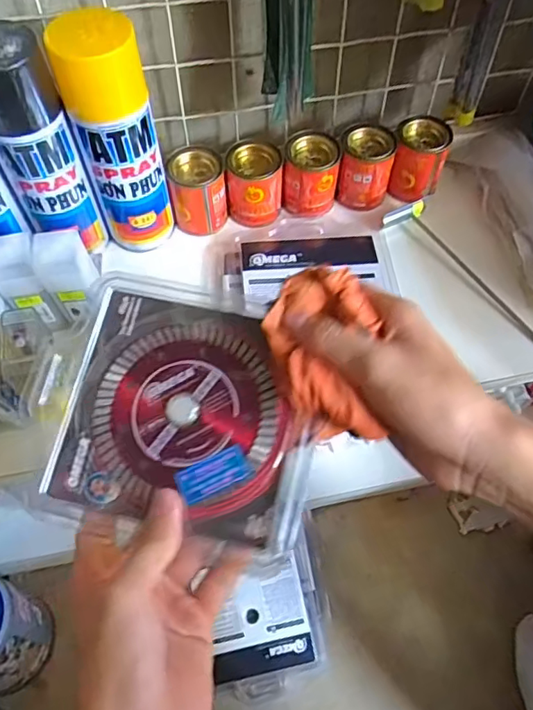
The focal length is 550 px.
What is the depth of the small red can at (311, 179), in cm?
56.2
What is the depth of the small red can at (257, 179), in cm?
55.1
